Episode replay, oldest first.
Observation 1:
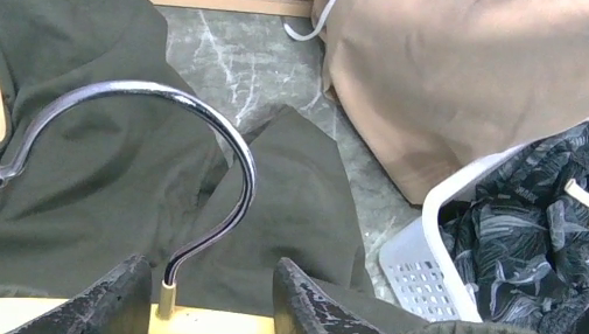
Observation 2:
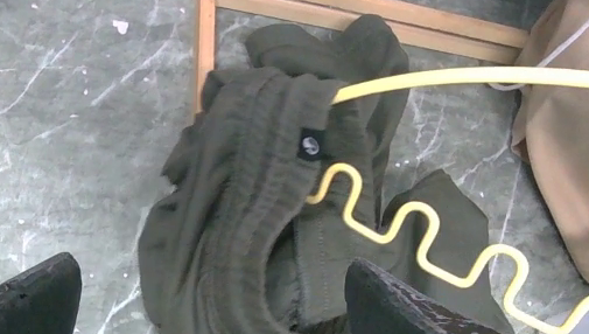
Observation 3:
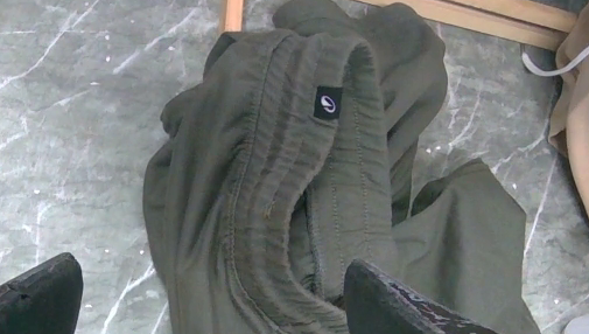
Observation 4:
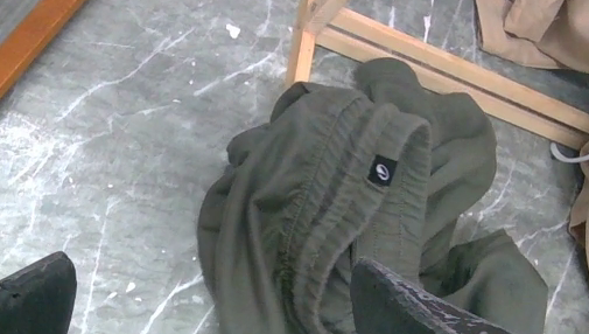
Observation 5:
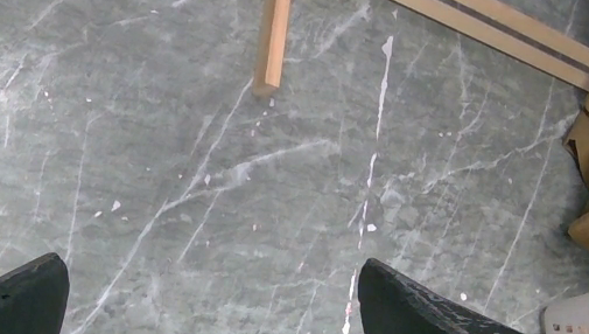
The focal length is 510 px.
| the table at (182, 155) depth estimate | 346 mm |
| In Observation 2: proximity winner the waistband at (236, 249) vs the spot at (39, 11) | The waistband at (236, 249) |
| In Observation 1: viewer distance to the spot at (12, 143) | 311 mm |
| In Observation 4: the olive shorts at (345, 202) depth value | 307 mm |
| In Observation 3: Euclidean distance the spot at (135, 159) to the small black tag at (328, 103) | 143 mm |
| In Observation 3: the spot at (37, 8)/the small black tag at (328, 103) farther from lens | The spot at (37, 8) |
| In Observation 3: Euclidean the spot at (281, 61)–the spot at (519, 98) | 298 mm |
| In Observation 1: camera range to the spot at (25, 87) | 323 mm |
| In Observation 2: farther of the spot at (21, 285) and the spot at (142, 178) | The spot at (142, 178) |
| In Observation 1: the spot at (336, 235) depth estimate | 382 mm |
